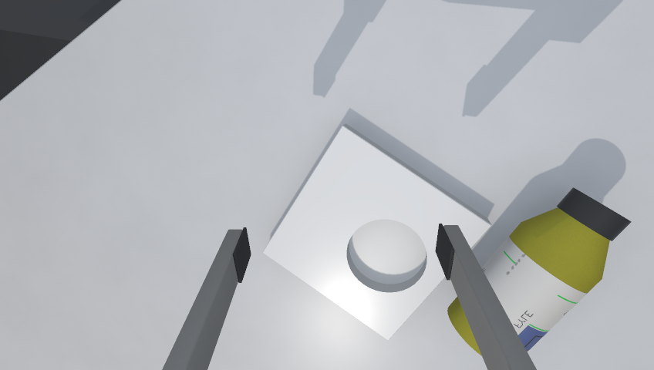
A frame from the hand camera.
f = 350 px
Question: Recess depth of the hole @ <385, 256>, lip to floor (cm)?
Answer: 1.1 centimeters

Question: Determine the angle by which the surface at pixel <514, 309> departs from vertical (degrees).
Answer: 70 deg

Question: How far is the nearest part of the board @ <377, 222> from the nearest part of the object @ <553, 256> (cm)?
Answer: 1.1 centimeters

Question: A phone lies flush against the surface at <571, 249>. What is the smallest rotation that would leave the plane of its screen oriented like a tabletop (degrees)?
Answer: 32 deg

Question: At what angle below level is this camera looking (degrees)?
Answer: 71 deg

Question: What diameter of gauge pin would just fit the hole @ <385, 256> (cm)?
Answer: 5.3 centimeters

